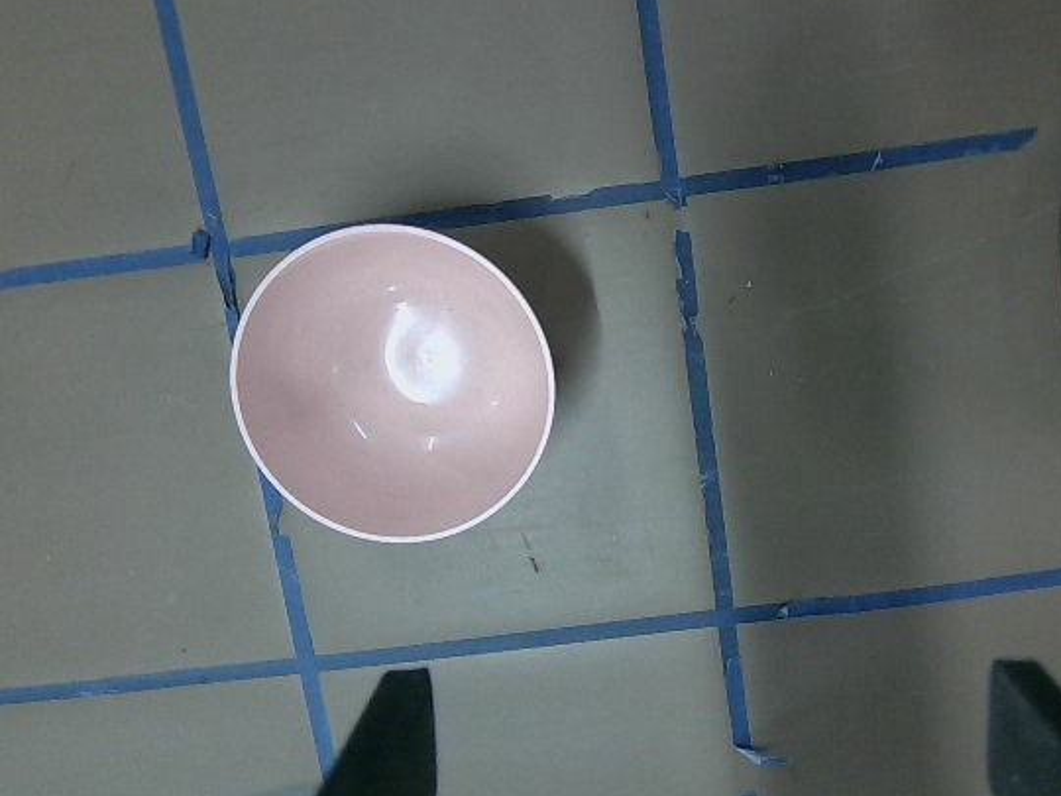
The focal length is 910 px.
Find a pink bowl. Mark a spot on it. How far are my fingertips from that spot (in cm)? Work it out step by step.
Where the fingertips would meet: pixel (704, 689), depth ≈ 16.0 cm
Pink bowl: pixel (395, 370), depth ≈ 47.5 cm
Ahead = object depth - fingertip depth = 47.5 - 16.0 = 31.5 cm
Right of the fingertips ≈ -13.8 cm
Down from the fingertips ≈ -5.2 cm
Straight-line distance = √(ahead² + right² + down²) = √(31.5² + (-13.8)² + (-5.2)²) = 34.8 cm
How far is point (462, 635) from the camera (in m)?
0.512
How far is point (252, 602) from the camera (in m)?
0.511
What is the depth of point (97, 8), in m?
0.453
